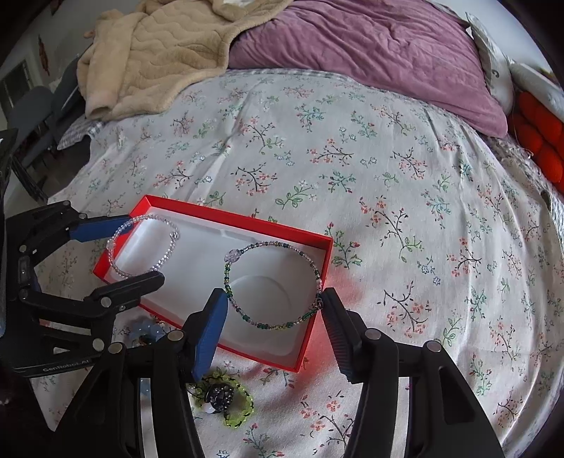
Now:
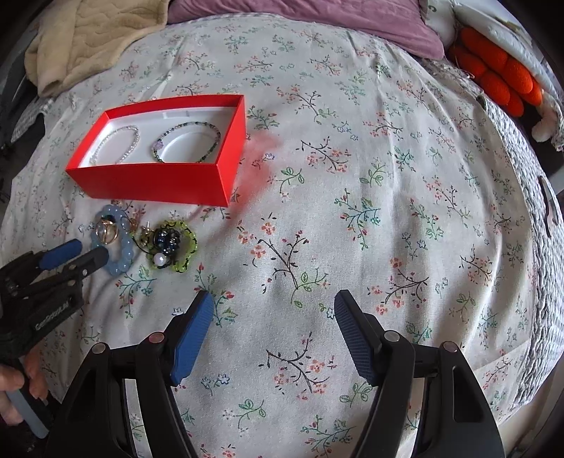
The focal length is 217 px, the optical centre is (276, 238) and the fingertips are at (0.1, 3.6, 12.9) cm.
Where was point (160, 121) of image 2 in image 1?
[217, 237]
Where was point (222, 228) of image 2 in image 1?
[283, 397]
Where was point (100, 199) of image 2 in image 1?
[138, 308]
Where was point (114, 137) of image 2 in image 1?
[154, 230]
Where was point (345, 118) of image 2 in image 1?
[430, 252]
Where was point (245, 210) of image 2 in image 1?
[312, 384]
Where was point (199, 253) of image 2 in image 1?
[254, 415]
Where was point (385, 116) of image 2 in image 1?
[467, 243]
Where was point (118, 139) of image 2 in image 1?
[160, 235]
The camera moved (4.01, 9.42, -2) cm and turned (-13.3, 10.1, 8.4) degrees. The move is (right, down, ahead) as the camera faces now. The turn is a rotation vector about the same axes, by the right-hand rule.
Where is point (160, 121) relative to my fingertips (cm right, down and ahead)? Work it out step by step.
In image 1: (217, 237)
Lens distortion: too large to triangulate
Depth ≈ 18.0 cm
Right of the camera ≈ -12.1 cm
Down from the camera ≈ -12.2 cm
Offset = (right, down, depth) − fingertips = (-12.1, -12.2, 18.0) − (0.1, 3.6, 12.9) = (-12.2, -15.8, 5.1) cm
Is that point where the fingertips would close? no
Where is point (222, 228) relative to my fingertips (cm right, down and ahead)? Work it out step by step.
In image 1: (283, 397)
Lens distortion: too large to triangulate
Depth ≈ 17.7 cm
Right of the camera = (x − centre x) × depth ÷ focal length = (222 − 276) × 17.7 ÷ 217 = -4.4 cm
Down from the camera = (y − centre y) × depth ÷ focal length = (228 − 238) × 17.7 ÷ 217 = -0.8 cm
Offset = (right, down, depth) − fingertips = (-4.4, -0.8, 17.7) − (0.1, 3.6, 12.9) = (-4.5, -4.4, 4.8) cm
Is that point where the fingertips would close? no
